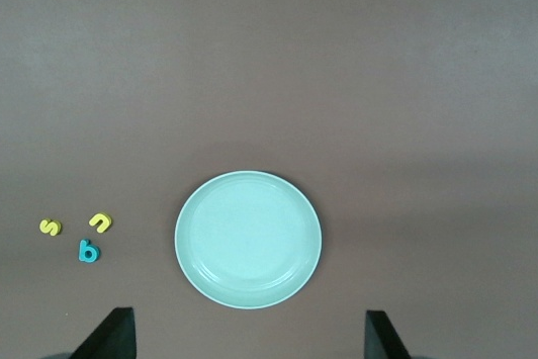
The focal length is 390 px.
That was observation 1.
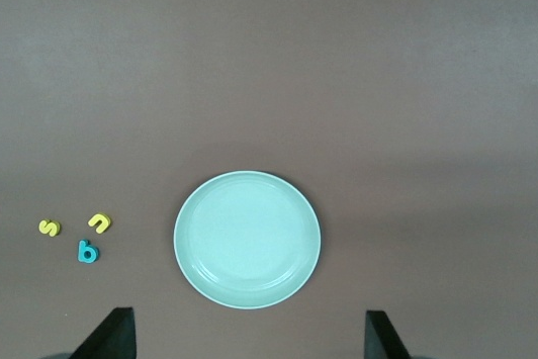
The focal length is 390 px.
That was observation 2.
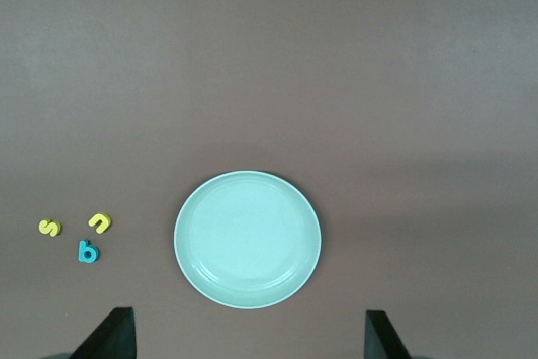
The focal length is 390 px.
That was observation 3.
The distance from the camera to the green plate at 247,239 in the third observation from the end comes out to 0.551 meters.
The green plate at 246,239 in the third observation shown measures 0.201 meters across.
